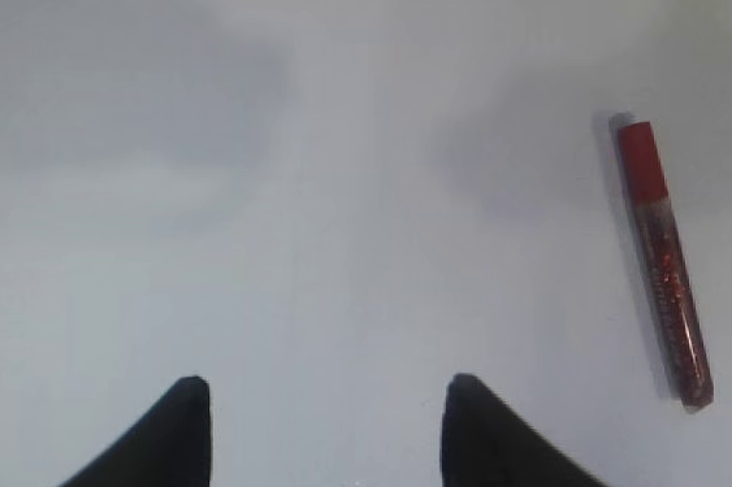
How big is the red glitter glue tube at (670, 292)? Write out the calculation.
Actual size ≈ 12.6 cm
Opposite edges: (632, 125), (698, 409)
Size in pixels = √((698 - 632)² + (409 - 125)²) = 292 px
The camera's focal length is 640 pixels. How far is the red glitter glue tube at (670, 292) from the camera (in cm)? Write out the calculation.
Depth = focal length × actual size / size in pixels = 640 × 12.6 / 292 = 27.6 cm
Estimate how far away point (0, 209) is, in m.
0.259
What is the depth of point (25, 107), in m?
0.255
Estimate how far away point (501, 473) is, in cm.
8.9
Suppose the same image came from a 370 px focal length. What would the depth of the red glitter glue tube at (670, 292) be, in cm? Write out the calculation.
Depth = focal length × actual size / size in pixels = 370 × 12.6 / 292 = 16.0 cm
